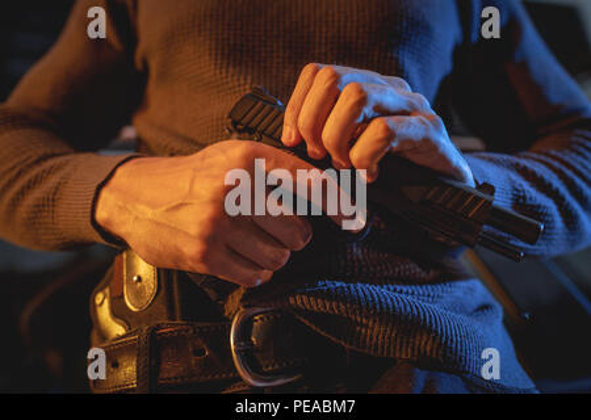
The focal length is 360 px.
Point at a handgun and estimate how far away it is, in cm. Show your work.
Location: (406, 187)
Edge pixels: (233, 108), (535, 242)
Size in the image = √((535 - 233)² + (242 - 108)²) = 330 px
True size ≈ 23.8 cm
Depth = focal length · true size / size in the image = 360 · 23.8 / 330 = 26.0 cm
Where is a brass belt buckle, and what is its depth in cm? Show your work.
Location: (246, 347)
Edge pixels: (237, 314), (265, 386)
Size in the image = √((265 - 237)² + (386 - 314)²) = 77 px
True size ≈ 6.1 cm
Depth = focal length · true size / size in the image = 360 · 6.1 / 77 = 28.5 cm
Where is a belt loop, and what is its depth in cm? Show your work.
Location: (145, 361)
Edge pixels: (142, 393), (146, 327)
Size in the image = √((146 - 142)² + (393 - 327)²) = 66 px
True size ≈ 5.2 cm
Depth = focal length · true size / size in the image = 360 · 5.2 / 66 = 28.4 cm
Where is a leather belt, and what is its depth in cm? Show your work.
Location: (214, 353)
Edge pixels: (91, 382), (343, 348)
Size in the image = √((343 - 91)² + (382 - 348)²) = 254 px
True size ≈ 20.4 cm
Depth = focal length · true size / size in the image = 360 · 20.4 / 254 = 28.9 cm
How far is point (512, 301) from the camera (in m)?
0.420
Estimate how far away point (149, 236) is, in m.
0.277
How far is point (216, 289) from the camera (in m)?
0.294
